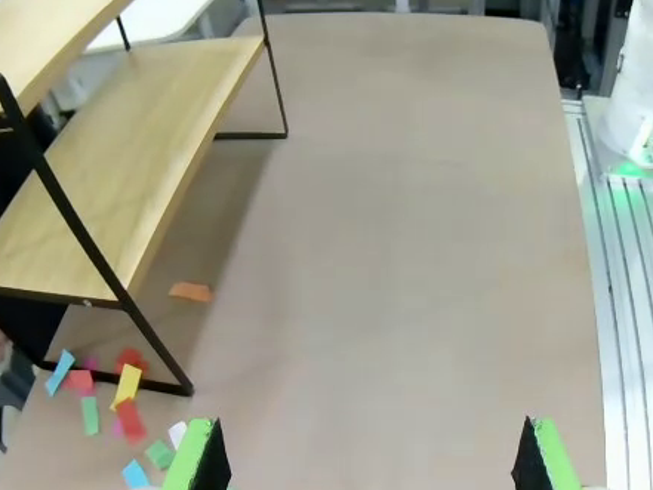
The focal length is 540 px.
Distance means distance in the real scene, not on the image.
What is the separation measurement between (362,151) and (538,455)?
2.050 feet

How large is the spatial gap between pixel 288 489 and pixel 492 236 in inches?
13.81

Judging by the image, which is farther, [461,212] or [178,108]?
[461,212]

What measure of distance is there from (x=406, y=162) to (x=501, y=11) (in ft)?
8.002

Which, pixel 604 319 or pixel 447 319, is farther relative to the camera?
pixel 604 319

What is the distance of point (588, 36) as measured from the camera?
2.175 m

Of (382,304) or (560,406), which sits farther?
(382,304)

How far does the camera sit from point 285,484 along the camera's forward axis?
0.437m

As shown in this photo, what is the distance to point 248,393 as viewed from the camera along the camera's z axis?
0.502 meters

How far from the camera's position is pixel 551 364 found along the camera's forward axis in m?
0.476

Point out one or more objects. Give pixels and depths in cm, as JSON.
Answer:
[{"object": "shelf", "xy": [122, 150], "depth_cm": 51.7}, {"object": "scraps", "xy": [122, 407], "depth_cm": 50.5}]

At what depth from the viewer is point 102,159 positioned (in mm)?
512

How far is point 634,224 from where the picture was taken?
0.750 m

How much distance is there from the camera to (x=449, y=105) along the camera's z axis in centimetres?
76.0

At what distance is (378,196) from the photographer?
0.654m

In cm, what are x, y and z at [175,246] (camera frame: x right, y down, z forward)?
(-18.6, 0.1, 64.5)

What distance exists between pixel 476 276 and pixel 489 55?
1.565 feet

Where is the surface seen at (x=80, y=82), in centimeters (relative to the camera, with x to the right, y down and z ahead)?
(-79.0, -52.6, 155.1)
